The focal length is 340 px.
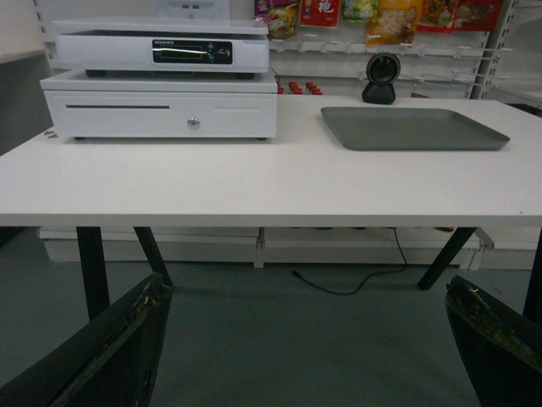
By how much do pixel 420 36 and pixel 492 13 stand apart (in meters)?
0.25

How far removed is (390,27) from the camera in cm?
130.2

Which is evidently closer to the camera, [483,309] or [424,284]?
[483,309]

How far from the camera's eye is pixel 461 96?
149.7 cm

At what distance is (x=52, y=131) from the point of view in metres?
0.67

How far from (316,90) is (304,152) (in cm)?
73.5

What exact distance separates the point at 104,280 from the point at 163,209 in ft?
1.34

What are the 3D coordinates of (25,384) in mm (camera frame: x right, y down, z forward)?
(-45, 31, 61)

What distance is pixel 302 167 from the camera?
567mm

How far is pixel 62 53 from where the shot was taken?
54.3 cm

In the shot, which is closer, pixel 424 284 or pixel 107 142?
pixel 107 142

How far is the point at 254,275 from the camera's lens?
1.42 m

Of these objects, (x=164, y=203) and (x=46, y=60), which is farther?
(x=46, y=60)

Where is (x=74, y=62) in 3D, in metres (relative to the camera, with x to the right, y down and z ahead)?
(-0.328, -0.240, 0.551)

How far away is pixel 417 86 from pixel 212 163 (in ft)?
4.03

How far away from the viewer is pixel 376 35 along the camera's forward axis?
132.6cm

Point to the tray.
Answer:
[412, 129]

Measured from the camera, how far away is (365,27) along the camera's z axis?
1338mm
